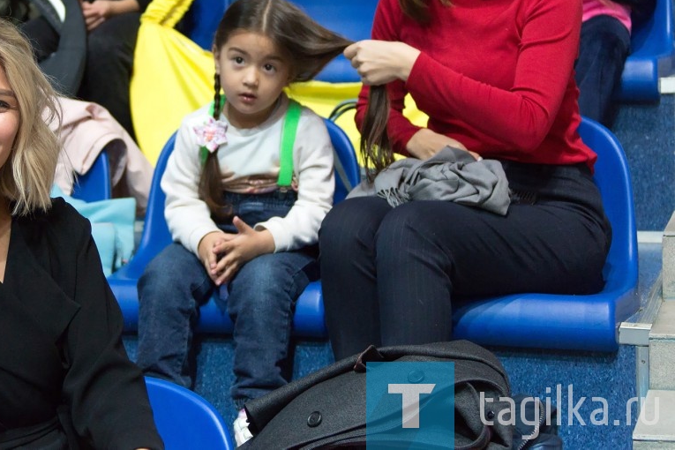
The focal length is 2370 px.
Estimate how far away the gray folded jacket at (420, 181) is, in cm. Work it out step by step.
Endpoints: (351, 190), (510, 203)
Physical size ≈ 26.5 cm
Apparent size = √((510 - 351)² + (203 - 190)²) = 160 px
Distance from the camera = focal length × physical size / apparent size = 2370 × 26.5 / 160 = 392.5 cm
